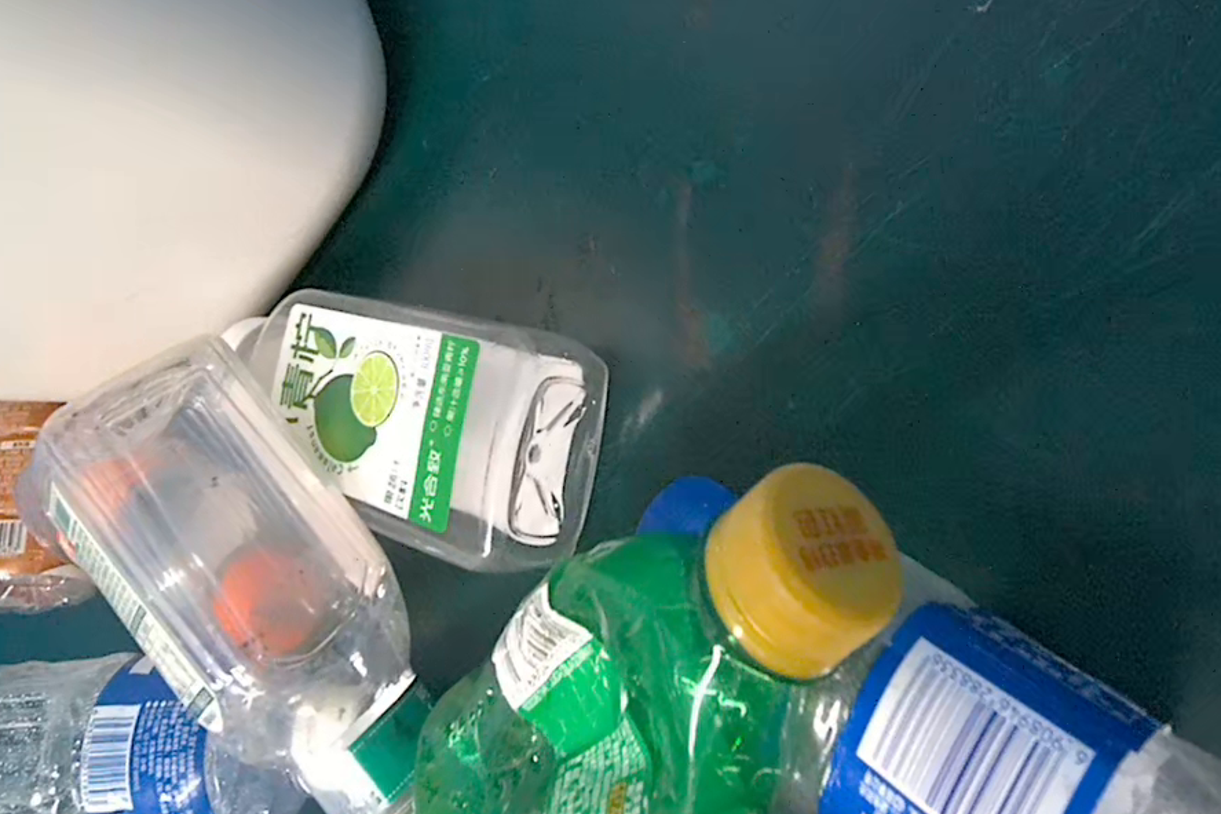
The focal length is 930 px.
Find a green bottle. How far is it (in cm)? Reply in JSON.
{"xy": [598, 751], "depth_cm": 19.8}
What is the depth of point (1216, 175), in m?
0.20
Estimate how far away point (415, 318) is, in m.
0.28
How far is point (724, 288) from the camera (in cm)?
26.5
